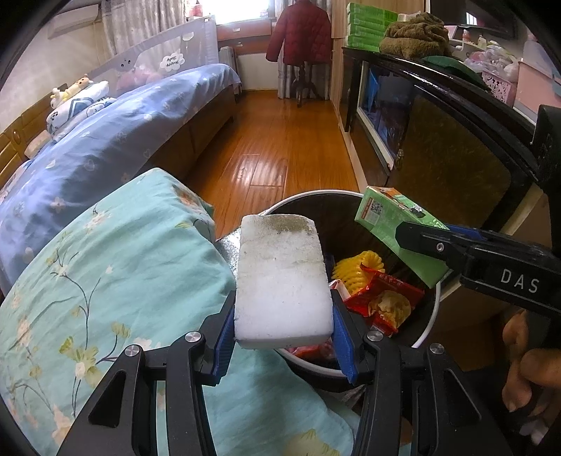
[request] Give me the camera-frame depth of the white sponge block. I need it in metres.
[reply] 0.108 meters
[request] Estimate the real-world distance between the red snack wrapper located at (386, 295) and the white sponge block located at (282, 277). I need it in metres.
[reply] 0.148 meters
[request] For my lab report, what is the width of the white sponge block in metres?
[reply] 0.046 meters
